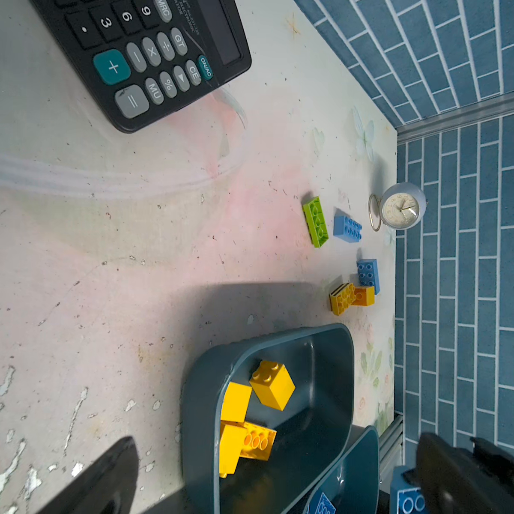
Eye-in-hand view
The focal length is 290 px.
the on-screen vertical direction for getting the blue lego at pixel (368, 264) to the yellow lego at pixel (271, 381) is down
Shifting the yellow lego at pixel (271, 381) onto where the small round clock at pixel (402, 202) is means going, along the camera's axes, 26.7 centimetres to the right, 25.3 centimetres up and 27.7 centimetres forward.
Toward the lime green brick at pixel (314, 215), the yellow lego at pixel (271, 381) must move in the image in this vertical direction: up.
toward the yellow lego at pixel (271, 381), the camera-relative depth direction for the blue lego at pixel (368, 264): closer
